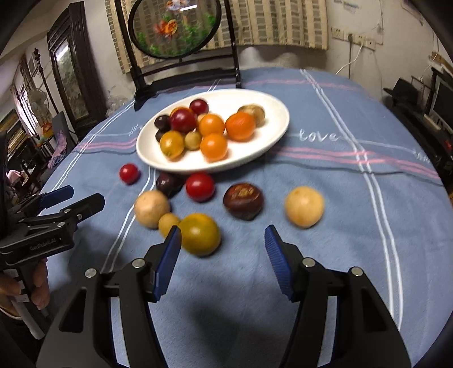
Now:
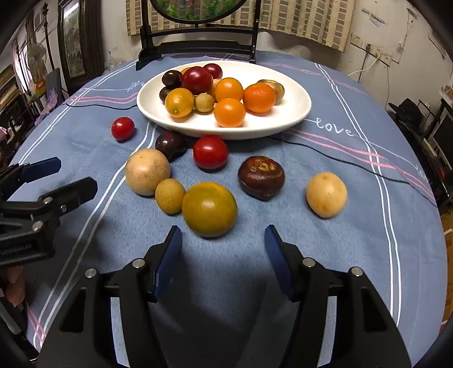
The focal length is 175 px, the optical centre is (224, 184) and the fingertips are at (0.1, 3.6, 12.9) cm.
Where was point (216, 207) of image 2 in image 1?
[201, 232]
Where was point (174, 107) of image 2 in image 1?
[167, 150]
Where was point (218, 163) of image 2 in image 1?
[207, 195]
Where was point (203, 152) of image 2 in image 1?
[193, 188]
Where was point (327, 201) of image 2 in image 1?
[301, 214]
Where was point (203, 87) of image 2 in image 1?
[190, 126]
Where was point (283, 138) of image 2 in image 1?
[266, 159]
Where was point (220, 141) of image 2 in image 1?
[206, 175]
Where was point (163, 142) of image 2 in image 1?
[161, 183]
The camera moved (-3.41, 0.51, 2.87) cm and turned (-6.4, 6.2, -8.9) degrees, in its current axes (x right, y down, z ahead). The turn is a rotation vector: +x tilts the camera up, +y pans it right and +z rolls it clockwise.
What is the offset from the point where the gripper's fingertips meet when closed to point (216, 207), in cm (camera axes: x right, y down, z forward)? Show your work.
Match in image 1: (201, 232)
Lens distortion: small
Corrected for the turn = (201, 232) rotated by (6.4, -6.2, 8.9) degrees = (176, 207)
Parallax in x = 176 - 216 = -40 px
Pixels from centre = 176 - 224 = -48 px
Depth = (focal length × move right - pixels from centre × move ahead) / parallax = (175 × (-3.41) - (-48) × 2.87) / (-40) = (-596.75 - (-137.76)) / (-40) = -458.99 / (-40) = 11.5 cm
Right of the camera = (x - centre x) × depth / focal length = (216 - 224) × 11.5 / 175 = -0.5 cm
Down from the camera = (y - centre y) × depth / focal length = (207 - 184) × 11.5 / 175 = 1.5 cm
From the fingertips = (right, down, depth) - fingertips = (-0.5, 1.5, 11.5) - (0.1, 3.6, 12.9) = (-0.6, -2.1, -1.4) cm
Is that point where the fingertips would close? no
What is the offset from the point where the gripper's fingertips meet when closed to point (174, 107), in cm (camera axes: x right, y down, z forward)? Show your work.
Match in image 1: (167, 150)
Lens distortion: too large to triangulate
Depth ≈ 18.4 cm
Right of the camera ≈ -5.8 cm
Down from the camera ≈ -9.0 cm
From the fingertips = (right, down, depth) - fingertips = (-5.8, -9.0, 18.4) - (0.1, 3.6, 12.9) = (-5.9, -12.6, 5.5) cm
Is that point where the fingertips would close? no
